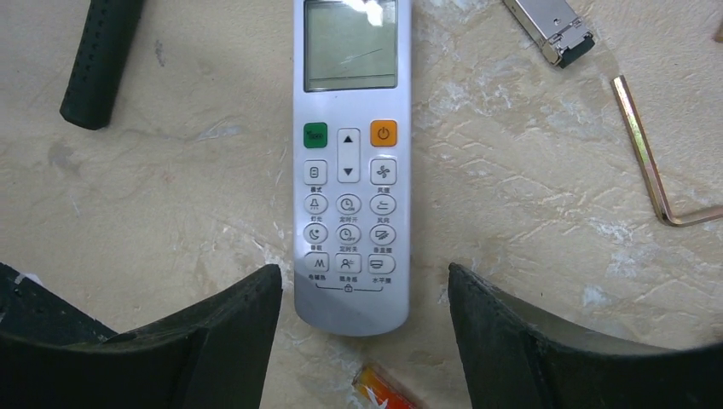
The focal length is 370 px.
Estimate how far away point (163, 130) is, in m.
0.179
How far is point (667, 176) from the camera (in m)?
0.138
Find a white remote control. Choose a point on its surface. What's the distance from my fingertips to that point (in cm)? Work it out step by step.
Where the fingertips would meet: at (363, 275), depth ≈ 14.8 cm
White remote control: at (352, 33), depth ≈ 13.9 cm
Forward = object depth − fingertip depth = 13.9 − 14.8 = -0.9 cm
Right of the fingertips ≈ -0.4 cm
Down from the fingertips ≈ -9.3 cm
Distance = √(forward² + right² + down²) = √((-0.9)² + (-0.4)² + (-9.3)²) = 9.4 cm
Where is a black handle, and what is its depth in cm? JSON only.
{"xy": [113, 30], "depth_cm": 16.8}
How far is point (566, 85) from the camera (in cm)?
14.4
